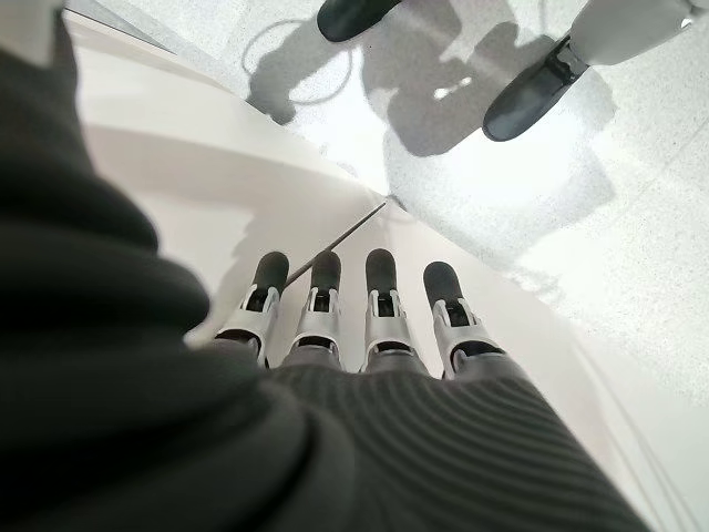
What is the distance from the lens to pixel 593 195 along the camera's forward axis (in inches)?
20.07

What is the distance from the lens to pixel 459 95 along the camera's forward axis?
53.2cm

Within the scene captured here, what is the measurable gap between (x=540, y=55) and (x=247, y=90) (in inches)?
17.73

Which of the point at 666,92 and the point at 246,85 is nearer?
the point at 666,92

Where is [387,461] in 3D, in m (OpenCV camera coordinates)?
(0.009, 0.034, 0.056)

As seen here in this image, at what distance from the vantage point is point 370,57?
1.829 ft

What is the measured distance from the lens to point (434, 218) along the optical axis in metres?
0.569

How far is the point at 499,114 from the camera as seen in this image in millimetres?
511

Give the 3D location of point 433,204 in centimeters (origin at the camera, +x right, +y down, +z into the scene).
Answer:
(16.7, -6.7, 56.5)

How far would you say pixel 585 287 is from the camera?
0.530 m

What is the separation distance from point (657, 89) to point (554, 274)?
0.274m

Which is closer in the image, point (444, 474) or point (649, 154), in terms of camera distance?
point (444, 474)

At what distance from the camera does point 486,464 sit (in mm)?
55

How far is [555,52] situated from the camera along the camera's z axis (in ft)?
1.511

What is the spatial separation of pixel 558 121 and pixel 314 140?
36.3 cm

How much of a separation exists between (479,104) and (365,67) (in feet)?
0.608

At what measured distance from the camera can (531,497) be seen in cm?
5.2

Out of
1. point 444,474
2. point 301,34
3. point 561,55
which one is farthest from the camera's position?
point 301,34

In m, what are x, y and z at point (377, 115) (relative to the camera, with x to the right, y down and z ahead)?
(0.076, -0.211, 0.567)

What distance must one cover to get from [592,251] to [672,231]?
9.8 centimetres

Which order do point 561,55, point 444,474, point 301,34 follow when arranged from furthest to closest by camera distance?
point 301,34 → point 561,55 → point 444,474

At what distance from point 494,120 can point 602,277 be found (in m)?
0.278

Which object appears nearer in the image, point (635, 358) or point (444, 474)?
point (444, 474)
